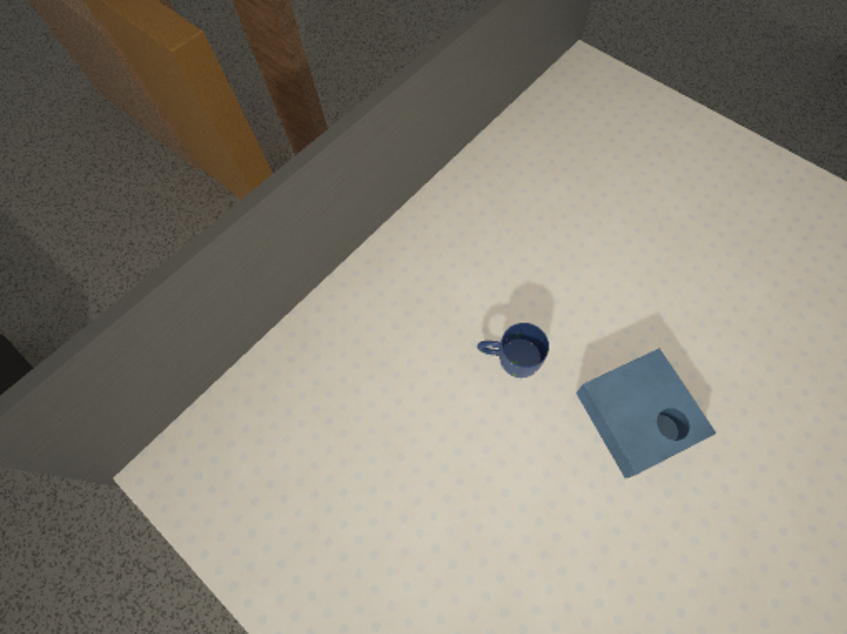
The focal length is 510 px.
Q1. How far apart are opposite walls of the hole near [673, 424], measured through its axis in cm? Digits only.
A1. 4

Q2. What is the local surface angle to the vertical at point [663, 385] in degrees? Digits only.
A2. 90

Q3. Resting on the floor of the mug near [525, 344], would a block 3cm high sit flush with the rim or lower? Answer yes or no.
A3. yes

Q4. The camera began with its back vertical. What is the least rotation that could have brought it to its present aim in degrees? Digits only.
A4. 66

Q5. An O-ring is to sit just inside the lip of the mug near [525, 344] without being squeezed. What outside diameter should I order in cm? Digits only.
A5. 7

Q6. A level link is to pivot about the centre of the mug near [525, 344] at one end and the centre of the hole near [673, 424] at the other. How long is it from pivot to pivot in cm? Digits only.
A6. 23

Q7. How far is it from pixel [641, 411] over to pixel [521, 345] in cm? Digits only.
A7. 20

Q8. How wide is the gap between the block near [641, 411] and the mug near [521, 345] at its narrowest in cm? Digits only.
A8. 6

